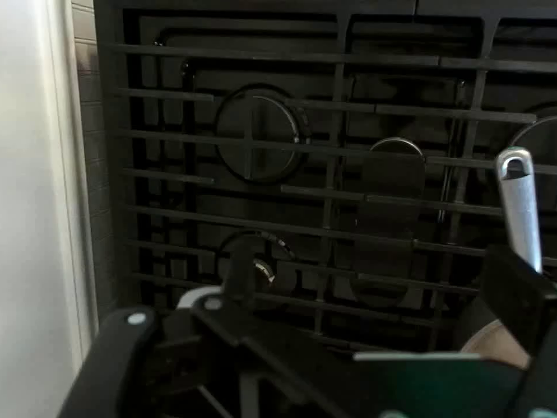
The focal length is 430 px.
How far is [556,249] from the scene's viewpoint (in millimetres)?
470

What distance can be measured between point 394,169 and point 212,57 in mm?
251

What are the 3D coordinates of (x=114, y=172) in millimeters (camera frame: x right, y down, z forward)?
(-220, -50, 578)

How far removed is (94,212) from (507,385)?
2.045 ft

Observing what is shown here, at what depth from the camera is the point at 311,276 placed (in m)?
0.559

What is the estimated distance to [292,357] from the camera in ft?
0.285

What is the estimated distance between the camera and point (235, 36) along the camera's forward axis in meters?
0.502

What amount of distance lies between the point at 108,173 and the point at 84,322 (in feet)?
0.856

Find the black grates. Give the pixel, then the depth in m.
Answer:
(408, 61), 0.446 m

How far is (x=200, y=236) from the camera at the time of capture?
23.27 inches

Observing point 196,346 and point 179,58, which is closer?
point 196,346

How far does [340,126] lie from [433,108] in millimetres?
102

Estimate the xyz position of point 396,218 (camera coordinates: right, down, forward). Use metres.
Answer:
(0.140, 0.011, 0.500)

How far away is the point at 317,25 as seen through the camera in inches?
18.57

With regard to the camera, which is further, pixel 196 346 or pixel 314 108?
pixel 314 108

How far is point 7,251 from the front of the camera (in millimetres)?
534

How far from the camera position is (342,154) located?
0.488 meters

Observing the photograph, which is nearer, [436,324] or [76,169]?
[436,324]
